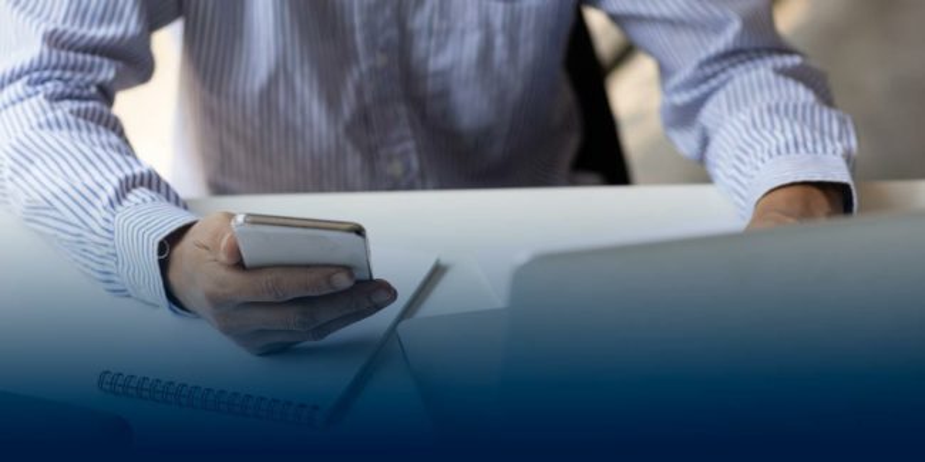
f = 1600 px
### camera to the smartphone distance pls
98.0 centimeters

### Hey, how wide's the notebook spiral binding?
1.2 centimeters

### Which object has the greater depth, the notebook spiral binding or the shirt cuff seen at <801, 175>?
the shirt cuff

